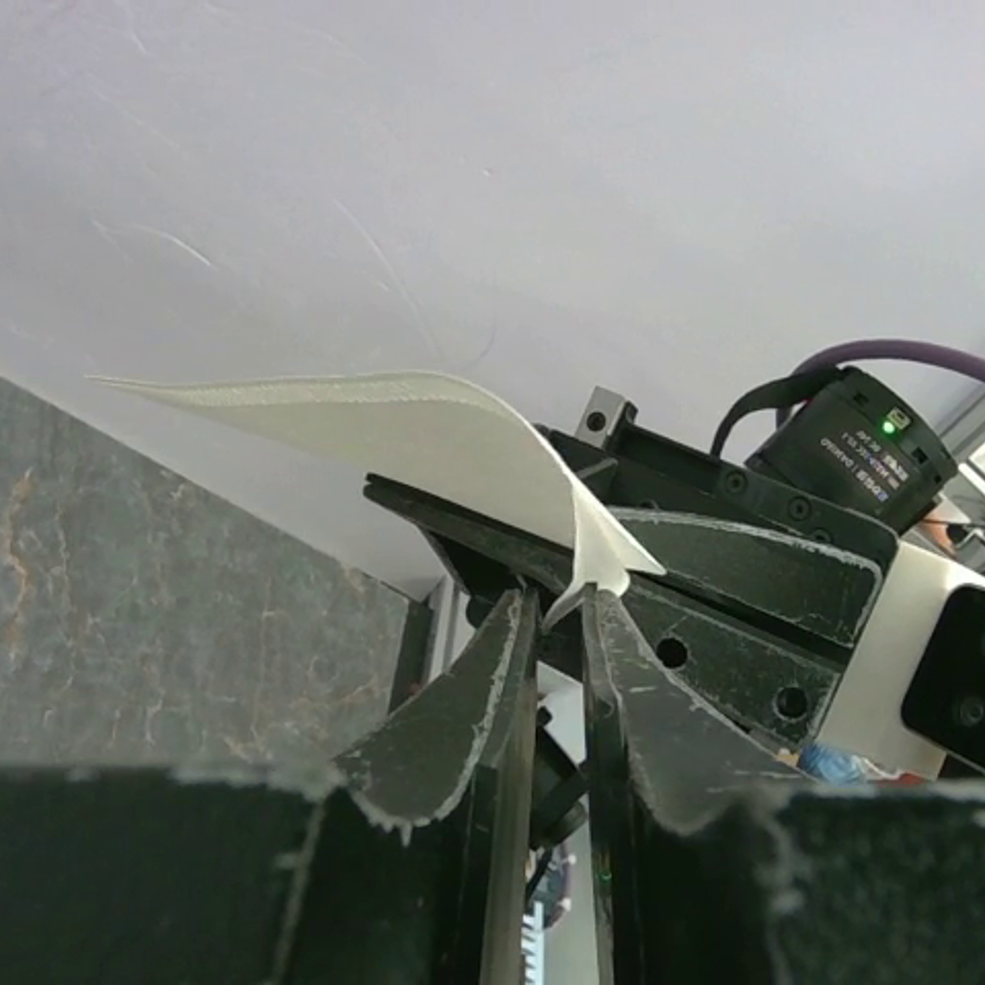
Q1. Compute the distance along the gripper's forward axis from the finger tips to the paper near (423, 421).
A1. 0.037 meters

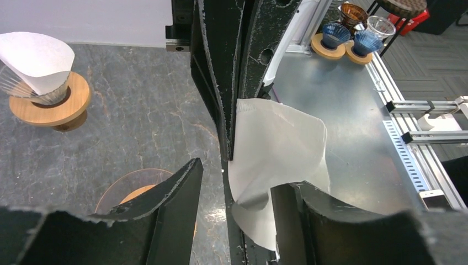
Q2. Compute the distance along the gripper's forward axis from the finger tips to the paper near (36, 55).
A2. 0.227 meters

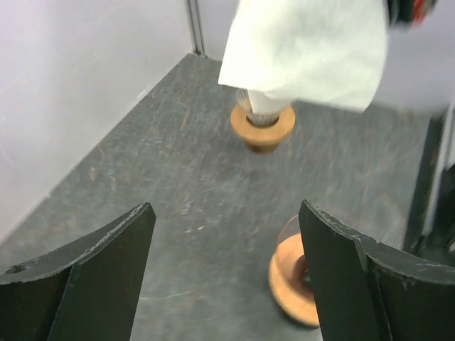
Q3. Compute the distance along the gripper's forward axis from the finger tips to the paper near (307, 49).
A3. 0.113 meters

